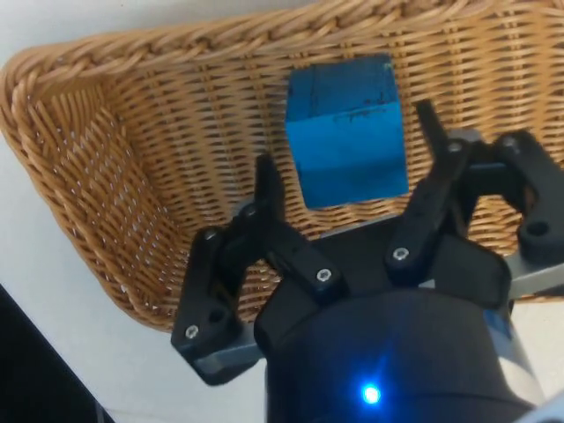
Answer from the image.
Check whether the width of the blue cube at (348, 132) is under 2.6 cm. No.
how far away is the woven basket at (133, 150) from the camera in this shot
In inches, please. 12.1 in.
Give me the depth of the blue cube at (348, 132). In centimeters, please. 22.8 cm.
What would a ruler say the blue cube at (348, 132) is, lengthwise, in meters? 0.068 m.
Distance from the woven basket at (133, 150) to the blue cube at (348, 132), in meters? 0.138 m.
